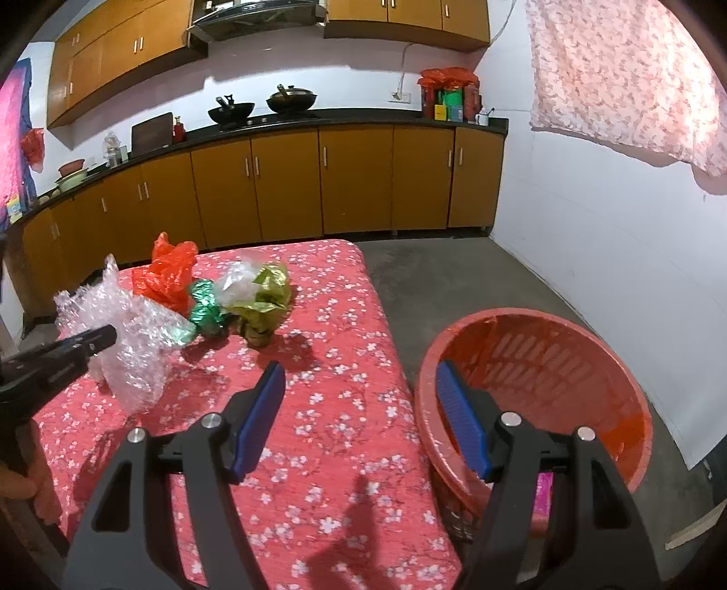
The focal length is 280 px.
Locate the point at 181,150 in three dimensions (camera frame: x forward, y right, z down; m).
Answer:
(1.201, -1.041, -0.839)

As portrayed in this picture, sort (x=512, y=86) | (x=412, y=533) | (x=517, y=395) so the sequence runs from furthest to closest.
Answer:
1. (x=512, y=86)
2. (x=517, y=395)
3. (x=412, y=533)

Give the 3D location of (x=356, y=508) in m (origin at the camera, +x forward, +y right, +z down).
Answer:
(0.143, -0.004, 0.137)

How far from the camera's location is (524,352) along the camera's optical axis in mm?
333

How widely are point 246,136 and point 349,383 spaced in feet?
4.994

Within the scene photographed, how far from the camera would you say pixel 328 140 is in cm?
134.5

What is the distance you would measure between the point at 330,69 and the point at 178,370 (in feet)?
6.957

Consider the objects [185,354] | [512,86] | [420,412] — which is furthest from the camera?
[512,86]

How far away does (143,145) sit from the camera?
4.726ft

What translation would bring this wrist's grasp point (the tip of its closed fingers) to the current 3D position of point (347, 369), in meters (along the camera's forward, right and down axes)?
(0.120, -0.014, 0.030)

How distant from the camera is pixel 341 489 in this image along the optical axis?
0.505ft

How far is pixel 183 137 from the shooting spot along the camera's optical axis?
1529mm

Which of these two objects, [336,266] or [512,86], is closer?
[336,266]

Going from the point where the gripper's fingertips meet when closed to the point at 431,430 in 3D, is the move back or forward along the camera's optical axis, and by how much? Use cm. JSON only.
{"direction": "forward", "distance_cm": 5.9}

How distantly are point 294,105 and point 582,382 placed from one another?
5.984ft

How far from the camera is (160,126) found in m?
1.419

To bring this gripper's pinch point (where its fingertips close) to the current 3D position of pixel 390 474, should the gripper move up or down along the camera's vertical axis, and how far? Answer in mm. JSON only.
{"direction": "down", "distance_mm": 87}

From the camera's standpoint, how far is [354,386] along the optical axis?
0.764 ft

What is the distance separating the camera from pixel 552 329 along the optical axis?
305 millimetres

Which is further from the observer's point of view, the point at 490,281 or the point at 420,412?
the point at 490,281

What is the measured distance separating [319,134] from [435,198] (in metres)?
0.793

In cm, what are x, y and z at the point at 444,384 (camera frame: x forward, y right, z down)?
(10.4, 3.3, 3.5)

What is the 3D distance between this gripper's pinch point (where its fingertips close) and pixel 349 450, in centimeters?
9.2

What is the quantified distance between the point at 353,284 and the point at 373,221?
1.362m

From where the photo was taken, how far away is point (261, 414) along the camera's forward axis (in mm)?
81

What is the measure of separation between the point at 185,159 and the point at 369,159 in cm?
108.1

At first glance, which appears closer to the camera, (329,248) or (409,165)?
(329,248)
